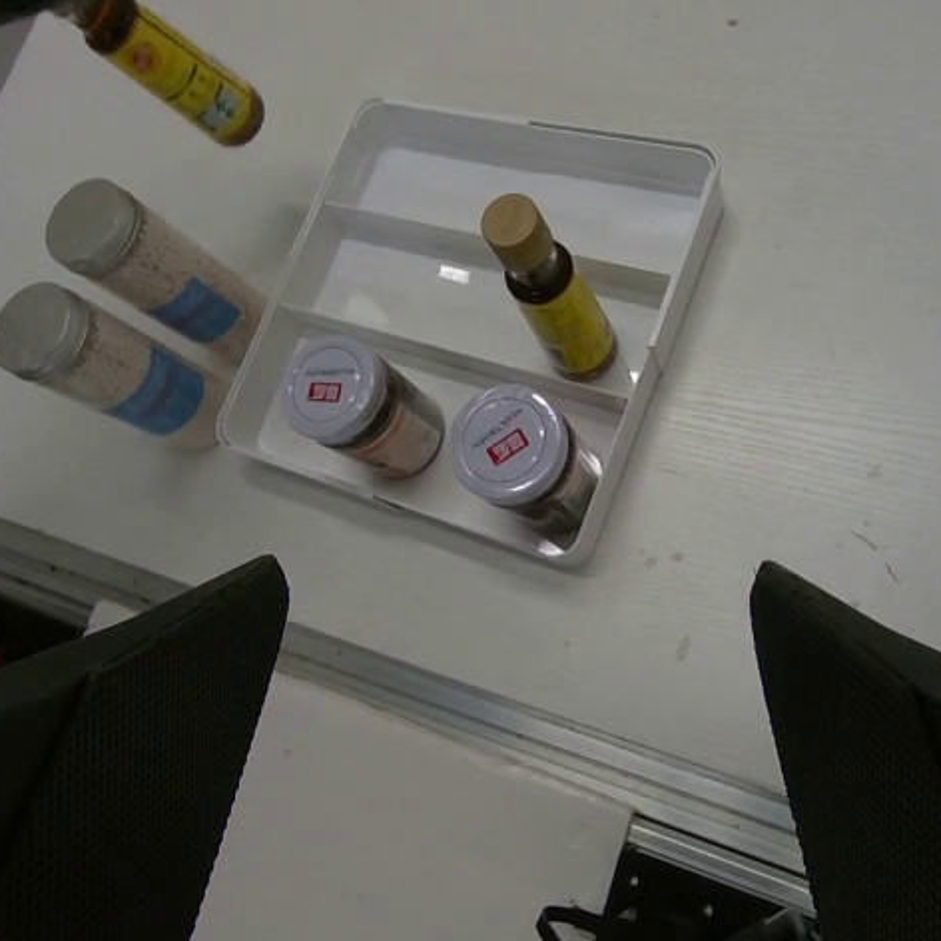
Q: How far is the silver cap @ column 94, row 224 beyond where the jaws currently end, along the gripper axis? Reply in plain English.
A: In the pointing direction, the distance still to close between the jaws and the silver cap @ column 94, row 224 is 32.2 cm.
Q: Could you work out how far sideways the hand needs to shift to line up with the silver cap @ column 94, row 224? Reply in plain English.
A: The side-to-side move that centers the gripper on the silver cap @ column 94, row 224 is 26.1 cm left.
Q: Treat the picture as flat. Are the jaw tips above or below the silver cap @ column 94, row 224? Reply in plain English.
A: In the picture, the jaw tips are below the silver cap @ column 94, row 224.
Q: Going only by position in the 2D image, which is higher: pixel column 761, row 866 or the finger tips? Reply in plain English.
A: In the 2D image, the finger tips appear higher than pixel column 761, row 866.
